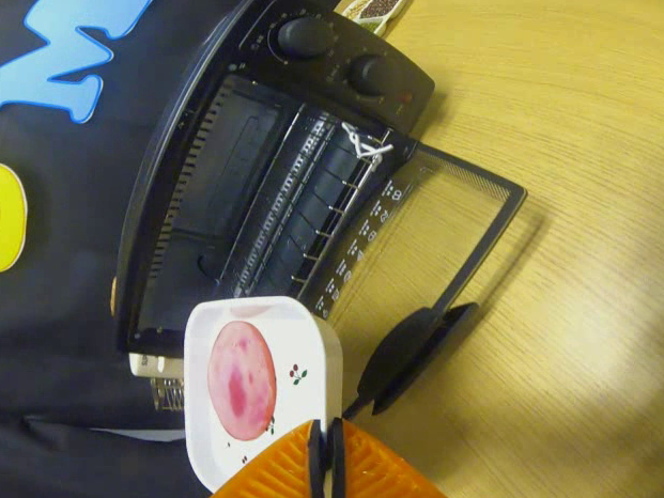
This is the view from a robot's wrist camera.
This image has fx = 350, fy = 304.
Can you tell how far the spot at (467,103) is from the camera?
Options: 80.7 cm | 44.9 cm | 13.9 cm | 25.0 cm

25.0 cm

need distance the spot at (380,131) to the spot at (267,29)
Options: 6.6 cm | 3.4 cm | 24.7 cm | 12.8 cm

12.8 cm

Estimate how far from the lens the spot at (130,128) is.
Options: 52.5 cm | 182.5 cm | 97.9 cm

52.5 cm

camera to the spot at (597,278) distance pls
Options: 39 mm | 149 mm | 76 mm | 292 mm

149 mm

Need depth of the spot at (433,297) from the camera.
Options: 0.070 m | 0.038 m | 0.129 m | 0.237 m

0.237 m

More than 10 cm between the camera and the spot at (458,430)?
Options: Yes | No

Yes

